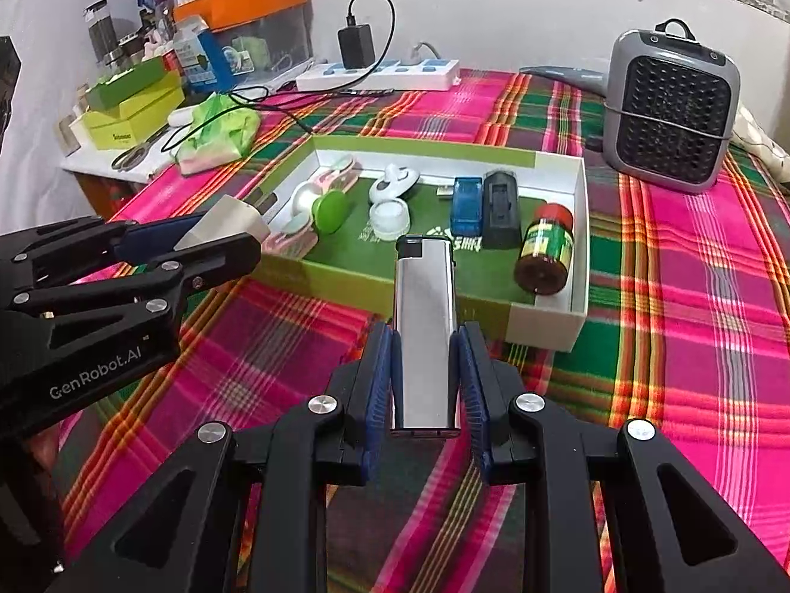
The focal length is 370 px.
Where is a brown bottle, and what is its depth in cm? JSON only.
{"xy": [543, 252], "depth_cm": 19.3}
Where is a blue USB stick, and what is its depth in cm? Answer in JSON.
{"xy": [466, 206], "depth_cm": 25.3}
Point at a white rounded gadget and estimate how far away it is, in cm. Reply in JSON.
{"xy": [390, 185], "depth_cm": 27.0}
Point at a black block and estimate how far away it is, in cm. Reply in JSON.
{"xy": [502, 211], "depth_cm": 23.7}
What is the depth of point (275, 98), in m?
0.54
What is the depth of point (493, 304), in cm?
17.1
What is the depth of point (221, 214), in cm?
15.5
